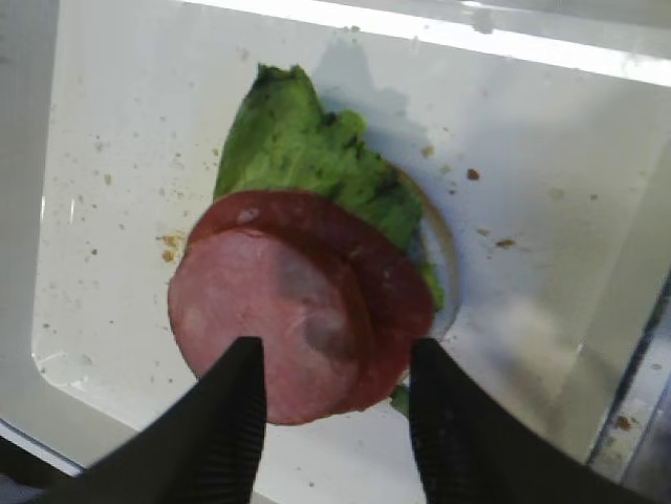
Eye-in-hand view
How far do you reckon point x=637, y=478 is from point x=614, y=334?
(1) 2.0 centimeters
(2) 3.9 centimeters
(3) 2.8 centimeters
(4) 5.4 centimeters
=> 4
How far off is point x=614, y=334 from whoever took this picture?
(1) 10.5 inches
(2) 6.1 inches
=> 2
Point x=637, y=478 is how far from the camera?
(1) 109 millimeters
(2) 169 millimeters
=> 2
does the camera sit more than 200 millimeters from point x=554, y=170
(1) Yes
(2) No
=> 2
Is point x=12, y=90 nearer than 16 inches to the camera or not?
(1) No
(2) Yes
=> 2
